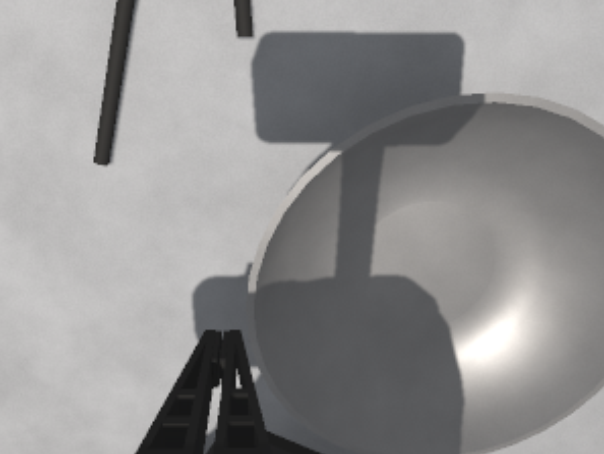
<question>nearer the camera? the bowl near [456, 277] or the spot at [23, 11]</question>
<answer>the spot at [23, 11]</answer>
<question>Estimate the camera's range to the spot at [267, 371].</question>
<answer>19.6 cm</answer>
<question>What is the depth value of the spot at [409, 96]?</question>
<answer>20.2 cm</answer>
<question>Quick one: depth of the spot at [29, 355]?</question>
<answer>22.9 cm</answer>
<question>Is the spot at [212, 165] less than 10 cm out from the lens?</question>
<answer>nope</answer>
